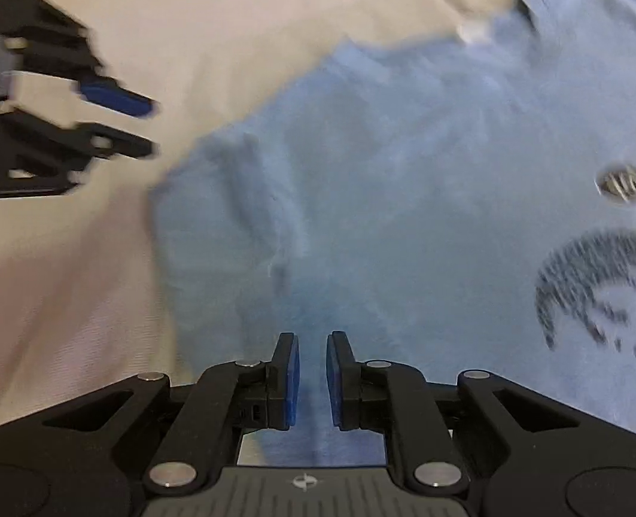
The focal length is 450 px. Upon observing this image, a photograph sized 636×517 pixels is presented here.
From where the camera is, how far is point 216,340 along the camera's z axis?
20.2 cm

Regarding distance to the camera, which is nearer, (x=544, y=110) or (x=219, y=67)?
(x=544, y=110)

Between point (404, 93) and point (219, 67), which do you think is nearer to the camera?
point (404, 93)

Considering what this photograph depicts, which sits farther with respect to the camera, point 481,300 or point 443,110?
point 443,110

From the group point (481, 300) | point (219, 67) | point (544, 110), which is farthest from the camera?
point (219, 67)

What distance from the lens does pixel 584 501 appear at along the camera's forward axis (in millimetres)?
49

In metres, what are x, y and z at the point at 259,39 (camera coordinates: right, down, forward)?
(-0.048, -0.180, 0.332)

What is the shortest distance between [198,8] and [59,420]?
0.44 m

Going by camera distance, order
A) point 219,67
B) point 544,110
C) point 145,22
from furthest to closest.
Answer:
point 145,22, point 219,67, point 544,110

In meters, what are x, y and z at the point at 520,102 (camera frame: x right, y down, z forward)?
(0.123, -0.094, 0.238)

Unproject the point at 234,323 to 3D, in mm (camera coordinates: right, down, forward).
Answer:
(-39, 30, 203)

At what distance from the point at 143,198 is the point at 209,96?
96 mm

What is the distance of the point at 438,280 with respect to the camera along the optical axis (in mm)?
192

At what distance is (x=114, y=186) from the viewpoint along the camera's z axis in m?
0.27

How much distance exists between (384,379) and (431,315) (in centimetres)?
9.8

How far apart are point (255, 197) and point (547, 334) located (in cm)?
15.7

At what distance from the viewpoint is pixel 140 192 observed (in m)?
0.26

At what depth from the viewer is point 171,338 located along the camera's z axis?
210 millimetres

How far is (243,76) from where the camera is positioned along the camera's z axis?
306 mm

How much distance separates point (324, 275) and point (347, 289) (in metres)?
0.01

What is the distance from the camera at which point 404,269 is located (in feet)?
0.65

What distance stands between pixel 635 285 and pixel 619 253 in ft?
0.06

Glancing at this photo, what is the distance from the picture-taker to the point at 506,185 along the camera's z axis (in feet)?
0.69
